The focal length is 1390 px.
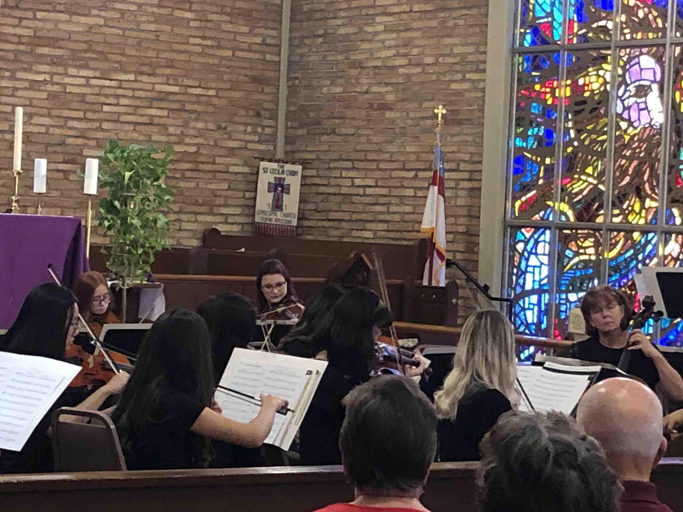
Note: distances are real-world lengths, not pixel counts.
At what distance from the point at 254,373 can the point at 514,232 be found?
7.02m

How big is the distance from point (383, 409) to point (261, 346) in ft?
12.1

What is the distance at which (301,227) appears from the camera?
1244cm

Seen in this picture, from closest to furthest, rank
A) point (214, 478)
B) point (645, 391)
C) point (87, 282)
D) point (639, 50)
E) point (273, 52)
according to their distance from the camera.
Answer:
point (645, 391), point (214, 478), point (87, 282), point (639, 50), point (273, 52)

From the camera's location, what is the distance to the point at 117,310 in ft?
29.4

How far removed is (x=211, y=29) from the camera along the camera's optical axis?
12.2 m

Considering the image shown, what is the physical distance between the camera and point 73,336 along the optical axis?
18.0ft

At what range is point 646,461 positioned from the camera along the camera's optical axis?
2.82m

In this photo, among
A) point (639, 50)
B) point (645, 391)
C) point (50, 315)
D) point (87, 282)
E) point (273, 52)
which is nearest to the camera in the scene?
point (645, 391)

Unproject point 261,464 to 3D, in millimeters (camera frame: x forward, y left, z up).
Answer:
(4692, 270, -707)

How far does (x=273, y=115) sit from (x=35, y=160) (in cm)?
373

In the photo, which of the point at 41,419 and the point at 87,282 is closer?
the point at 41,419

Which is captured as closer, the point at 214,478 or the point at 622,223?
the point at 214,478

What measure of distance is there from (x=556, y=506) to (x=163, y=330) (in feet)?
7.15

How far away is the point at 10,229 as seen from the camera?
7.62 meters

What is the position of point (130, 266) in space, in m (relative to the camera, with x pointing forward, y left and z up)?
(9.34, 1.42, -0.07)

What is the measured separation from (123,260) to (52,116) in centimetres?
262

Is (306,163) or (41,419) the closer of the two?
(41,419)

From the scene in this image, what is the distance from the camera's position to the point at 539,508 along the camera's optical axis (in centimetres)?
205

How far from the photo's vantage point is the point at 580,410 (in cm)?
290

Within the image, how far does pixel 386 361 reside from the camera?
568 cm

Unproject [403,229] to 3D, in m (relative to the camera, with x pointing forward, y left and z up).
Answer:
(11.77, -0.52, 0.23)

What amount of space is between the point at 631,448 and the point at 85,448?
1.90 m
